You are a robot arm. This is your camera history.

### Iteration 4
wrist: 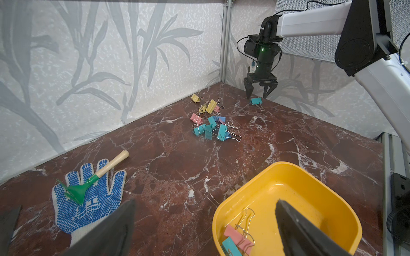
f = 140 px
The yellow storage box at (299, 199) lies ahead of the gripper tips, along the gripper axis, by 0.164 m.

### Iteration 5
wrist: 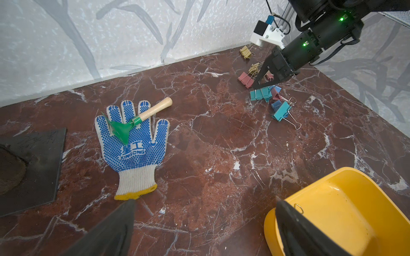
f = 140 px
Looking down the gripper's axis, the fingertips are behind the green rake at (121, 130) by 0.217 m.
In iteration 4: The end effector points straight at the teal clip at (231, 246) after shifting 0.047 m to the right and 0.198 m down.
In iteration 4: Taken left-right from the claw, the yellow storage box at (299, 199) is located 0.222 m to the right.
